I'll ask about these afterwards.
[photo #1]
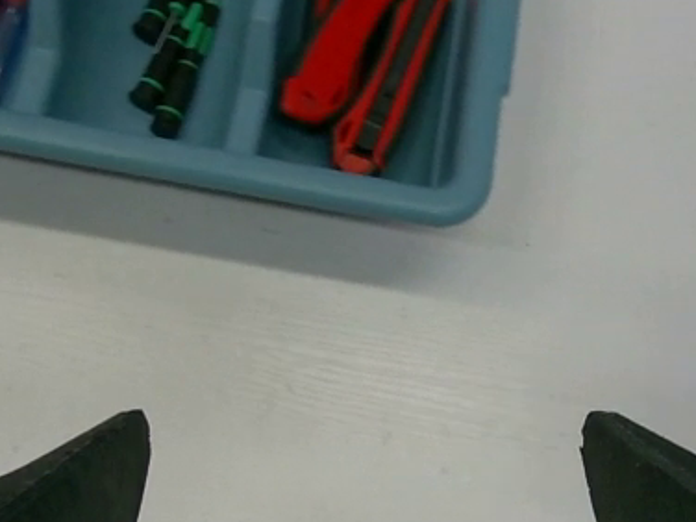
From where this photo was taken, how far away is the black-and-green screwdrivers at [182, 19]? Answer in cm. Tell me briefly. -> Looks like 47.5 cm.
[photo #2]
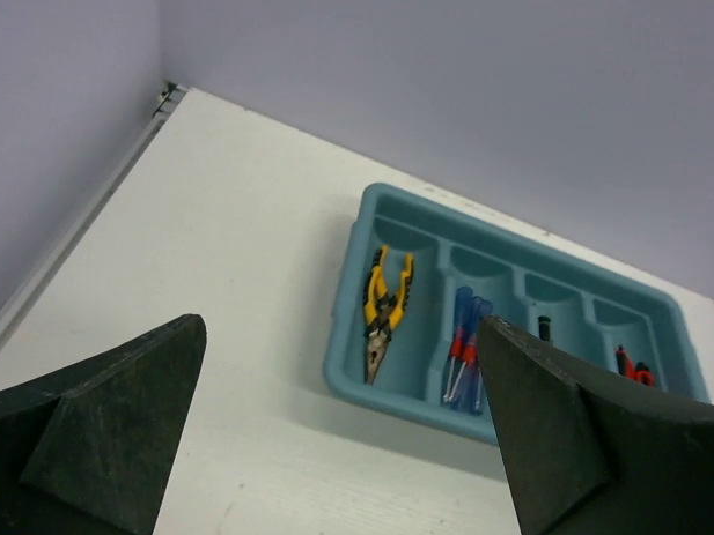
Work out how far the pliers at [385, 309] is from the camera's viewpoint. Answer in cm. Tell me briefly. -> Approximately 56.9 cm.
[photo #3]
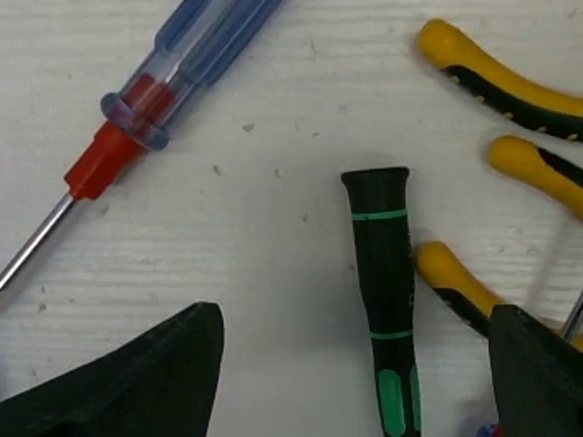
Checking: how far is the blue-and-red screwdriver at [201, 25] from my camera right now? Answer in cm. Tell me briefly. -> 17.6 cm from the camera.
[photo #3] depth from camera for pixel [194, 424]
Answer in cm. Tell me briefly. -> Depth: 13.2 cm.
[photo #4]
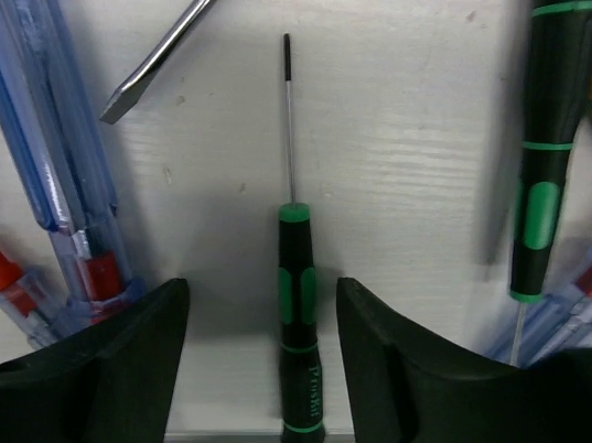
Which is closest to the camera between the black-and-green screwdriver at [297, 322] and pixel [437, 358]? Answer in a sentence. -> It looks like pixel [437, 358] is nearer.
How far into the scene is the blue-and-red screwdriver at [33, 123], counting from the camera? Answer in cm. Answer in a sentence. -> I'd say 10.9 cm.
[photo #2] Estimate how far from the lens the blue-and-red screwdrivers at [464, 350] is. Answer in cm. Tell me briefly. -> 56.7 cm from the camera.
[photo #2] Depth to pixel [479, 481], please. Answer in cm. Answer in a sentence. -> The depth is 51.2 cm.
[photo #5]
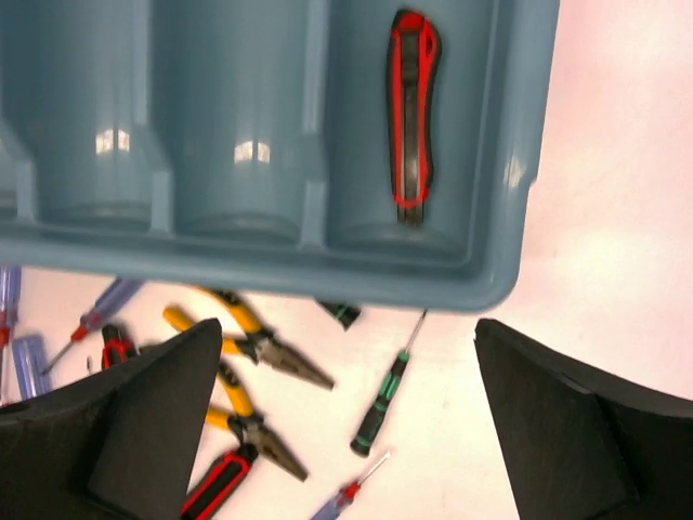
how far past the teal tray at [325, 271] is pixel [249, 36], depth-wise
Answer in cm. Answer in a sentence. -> Pixel [249, 36] sits 5.8 cm further back.
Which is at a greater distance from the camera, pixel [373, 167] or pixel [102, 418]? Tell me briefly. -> Probably pixel [373, 167].
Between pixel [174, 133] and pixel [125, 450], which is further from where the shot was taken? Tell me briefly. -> Pixel [174, 133], I'd say.
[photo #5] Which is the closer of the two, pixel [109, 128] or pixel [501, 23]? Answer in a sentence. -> Pixel [501, 23] is closer.
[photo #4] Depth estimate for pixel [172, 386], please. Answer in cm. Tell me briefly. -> Estimated at 12.6 cm.
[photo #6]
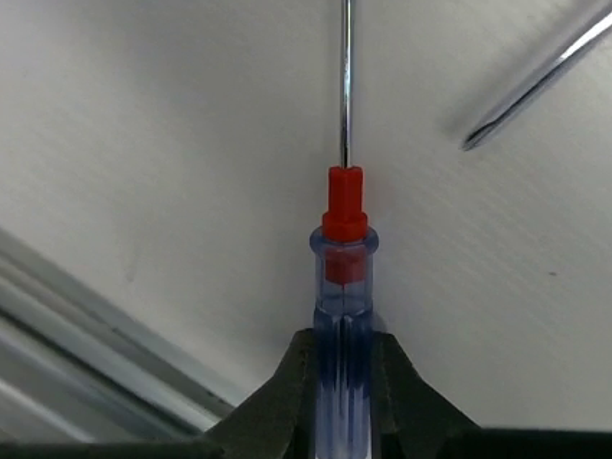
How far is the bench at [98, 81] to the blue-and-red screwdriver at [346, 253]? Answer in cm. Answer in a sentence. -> The distance is about 6.7 cm.
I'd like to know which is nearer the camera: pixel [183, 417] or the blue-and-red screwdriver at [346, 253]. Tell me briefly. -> Should be the blue-and-red screwdriver at [346, 253].
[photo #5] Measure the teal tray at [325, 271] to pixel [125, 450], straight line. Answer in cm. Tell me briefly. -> approx 19.2 cm
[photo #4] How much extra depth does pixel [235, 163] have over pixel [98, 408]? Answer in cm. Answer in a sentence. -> Pixel [235, 163] sits 5.8 cm further back.
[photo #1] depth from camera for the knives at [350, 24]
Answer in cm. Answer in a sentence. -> The knives at [350, 24] sit about 44.3 cm away.
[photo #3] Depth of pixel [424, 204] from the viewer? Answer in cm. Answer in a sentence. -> The camera is 19.2 cm from pixel [424, 204].
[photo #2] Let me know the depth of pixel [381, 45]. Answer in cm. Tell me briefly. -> About 59.5 cm from the camera.
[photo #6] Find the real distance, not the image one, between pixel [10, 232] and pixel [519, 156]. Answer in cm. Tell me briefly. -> approx 12.6 cm
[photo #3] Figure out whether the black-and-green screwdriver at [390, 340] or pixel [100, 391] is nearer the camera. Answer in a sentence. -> Pretty sure it's pixel [100, 391].
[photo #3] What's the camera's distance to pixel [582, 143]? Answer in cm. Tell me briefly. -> Maybe 17.8 cm.
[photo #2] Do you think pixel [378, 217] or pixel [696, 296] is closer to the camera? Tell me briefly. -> Looks like pixel [378, 217].
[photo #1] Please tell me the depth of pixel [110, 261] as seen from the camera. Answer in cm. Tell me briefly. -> 44.2 cm or so.
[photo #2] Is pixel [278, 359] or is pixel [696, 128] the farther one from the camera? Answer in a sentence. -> Pixel [696, 128] is the farther one.
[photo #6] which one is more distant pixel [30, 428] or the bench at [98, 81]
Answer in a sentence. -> Pixel [30, 428] is farther.
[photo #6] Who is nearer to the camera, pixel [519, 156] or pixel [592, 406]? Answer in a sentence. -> I'd say pixel [519, 156].
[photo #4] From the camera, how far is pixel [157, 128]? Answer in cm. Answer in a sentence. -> The camera is 12.6 cm from pixel [157, 128].
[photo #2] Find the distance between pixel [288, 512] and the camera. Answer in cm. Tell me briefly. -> Around 43.6 cm.
